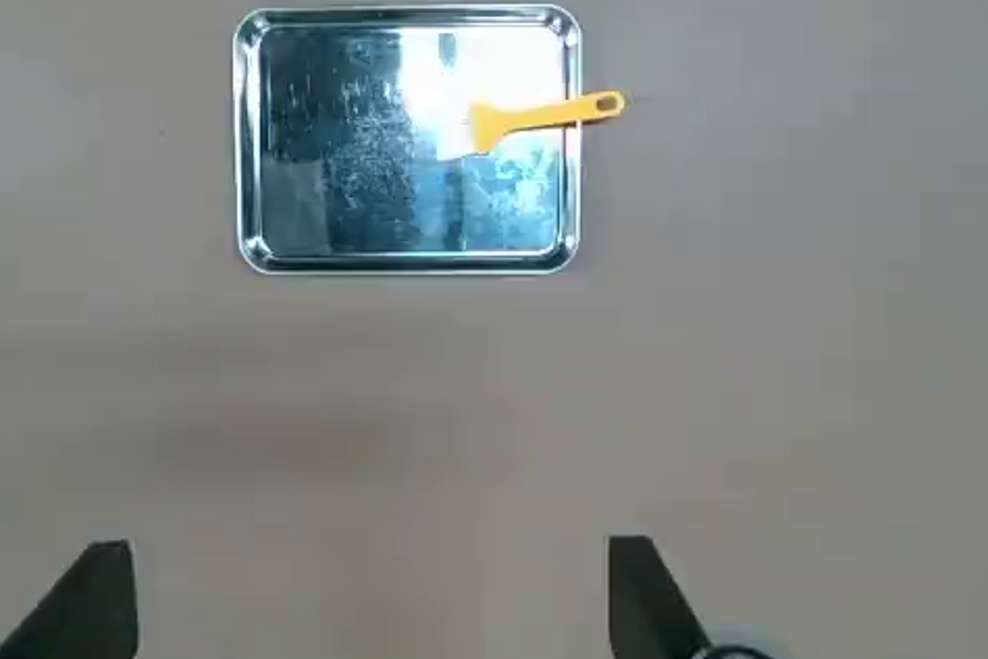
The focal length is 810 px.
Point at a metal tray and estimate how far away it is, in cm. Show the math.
Position in the image: (267, 244)
Opposite edges: (406, 7), (406, 271)
Size in pixels = 271 - 7 = 264 px
Real size ~ 20.5 cm
Distance = focal length * real size / size in pixels = 810 * 20.5 / 264 = 62.9 cm
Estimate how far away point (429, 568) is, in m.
0.673
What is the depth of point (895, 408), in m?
0.644
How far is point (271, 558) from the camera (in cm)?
67.7
